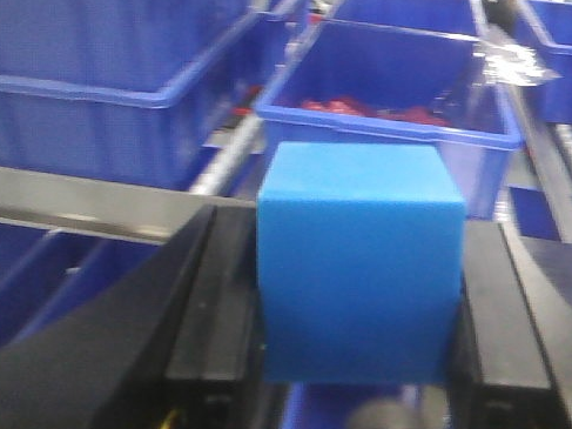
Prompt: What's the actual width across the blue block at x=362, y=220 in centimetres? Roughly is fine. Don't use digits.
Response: Three centimetres

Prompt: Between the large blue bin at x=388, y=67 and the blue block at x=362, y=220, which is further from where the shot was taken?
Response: The large blue bin

